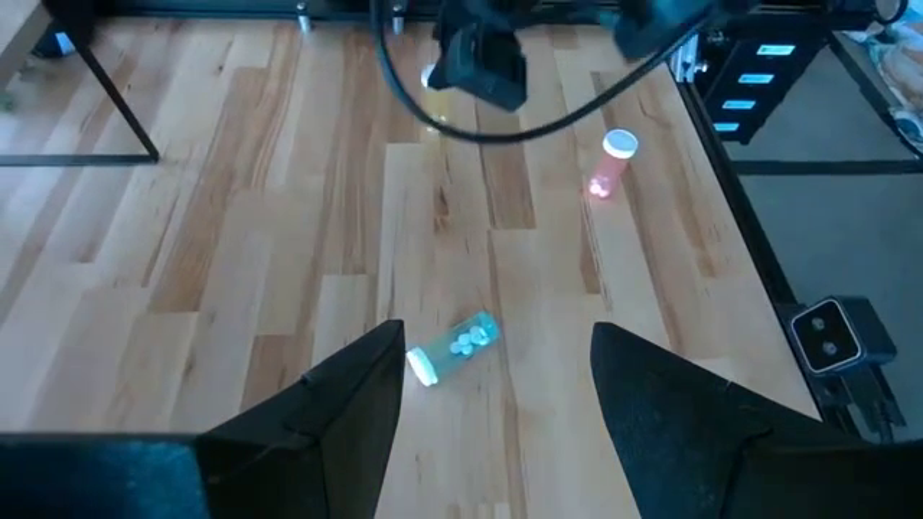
Estimate the gripper-frame move that brings the fingertips to the pink white-capped bottle seen at (x=620, y=143). Use inches. A rough figure will do. Just the number. Count left and down and forward as positive. Answer: [-5, -1, 11]
